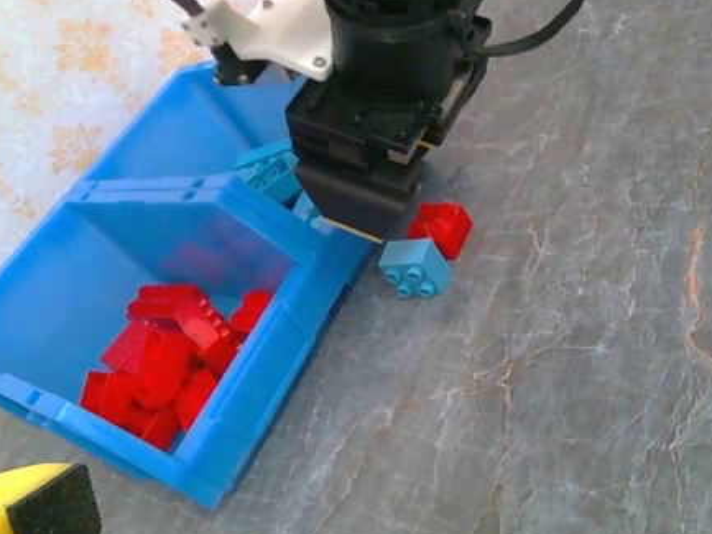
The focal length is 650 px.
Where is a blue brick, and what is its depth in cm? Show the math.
Location: (416, 267)
Opposite edges: (382, 270), (449, 266)
Size in pixels = √((449 − 382)² + (270 − 266)²) = 67 px
Real size ≈ 4.2 cm
Depth = focal length × real size ÷ size in pixels = 650 × 4.2 ÷ 67 = 40.7 cm
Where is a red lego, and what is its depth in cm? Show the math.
Location: (446, 222)
Opposite edges: (418, 213), (466, 239)
Size in pixels = √((466 − 418)² + (239 − 213)²) = 55 px
Real size ≈ 3.5 cm
Depth = focal length × real size ÷ size in pixels = 650 × 3.5 ÷ 55 = 41.4 cm
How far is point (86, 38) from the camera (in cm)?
59.6
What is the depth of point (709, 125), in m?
0.387
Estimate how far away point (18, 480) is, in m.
0.082
